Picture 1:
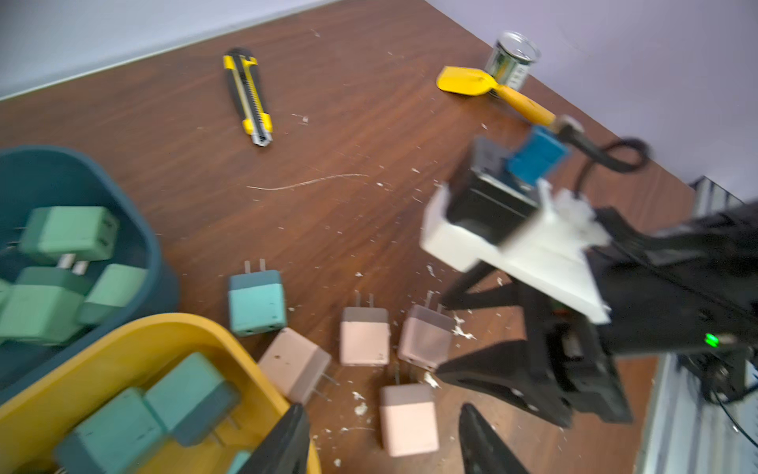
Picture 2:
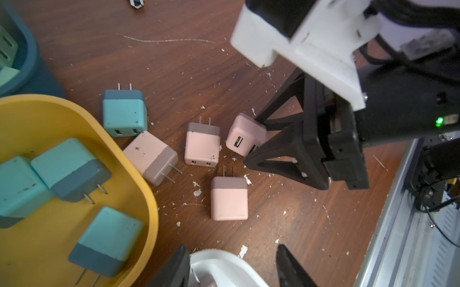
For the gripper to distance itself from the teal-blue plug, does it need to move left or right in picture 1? Right
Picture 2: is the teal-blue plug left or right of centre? Left
